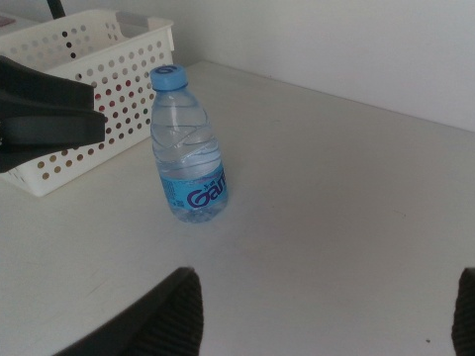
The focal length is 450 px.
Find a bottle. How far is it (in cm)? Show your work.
Pixel: (187, 148)
Edge pixels: (167, 66), (203, 220)
Apparent span = sqrt((203 - 167)^2 + (220 - 66)^2) = 158 px
Actual span ≈ 16.5 cm
Distance = focal length * actual span / apparent span = 450 * 16.5 / 158 = 47.0 cm
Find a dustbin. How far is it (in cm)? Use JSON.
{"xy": [98, 68], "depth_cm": 53.3}
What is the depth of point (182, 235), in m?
0.470
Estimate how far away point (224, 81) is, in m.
0.815
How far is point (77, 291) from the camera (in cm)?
41.1
